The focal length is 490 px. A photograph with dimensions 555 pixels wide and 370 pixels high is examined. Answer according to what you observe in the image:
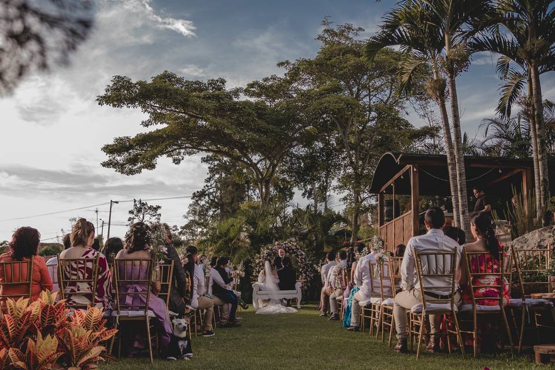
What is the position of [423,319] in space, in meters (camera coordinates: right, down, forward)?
(1.69, 1.56, 5.69)

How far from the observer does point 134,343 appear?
6.39 m

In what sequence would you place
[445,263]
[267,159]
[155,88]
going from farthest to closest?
[267,159]
[155,88]
[445,263]

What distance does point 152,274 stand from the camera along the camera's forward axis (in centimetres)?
611

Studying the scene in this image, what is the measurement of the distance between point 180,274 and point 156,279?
78cm

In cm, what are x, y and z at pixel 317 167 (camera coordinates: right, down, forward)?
(226, -99, 2758)

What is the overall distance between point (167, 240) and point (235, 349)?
1.85 m

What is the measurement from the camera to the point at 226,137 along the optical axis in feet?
78.8

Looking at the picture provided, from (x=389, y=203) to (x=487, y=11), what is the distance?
7.16m

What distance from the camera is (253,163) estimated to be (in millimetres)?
25531

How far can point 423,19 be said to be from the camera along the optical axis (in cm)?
1314

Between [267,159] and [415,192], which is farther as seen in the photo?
[267,159]

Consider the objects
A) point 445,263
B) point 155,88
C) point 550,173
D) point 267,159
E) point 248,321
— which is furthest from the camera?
point 267,159

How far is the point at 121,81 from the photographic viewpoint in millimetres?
21047

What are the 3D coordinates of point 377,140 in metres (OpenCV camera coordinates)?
(5.31, -2.39, 26.17)

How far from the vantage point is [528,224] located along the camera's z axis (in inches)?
452

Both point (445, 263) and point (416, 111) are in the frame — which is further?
point (416, 111)

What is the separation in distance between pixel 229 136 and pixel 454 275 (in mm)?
19283

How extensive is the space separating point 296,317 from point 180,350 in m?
7.07

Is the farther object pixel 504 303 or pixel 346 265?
pixel 346 265

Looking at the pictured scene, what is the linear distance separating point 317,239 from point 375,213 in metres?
6.94

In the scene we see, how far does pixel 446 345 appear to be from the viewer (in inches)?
249

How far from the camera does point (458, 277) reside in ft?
19.6
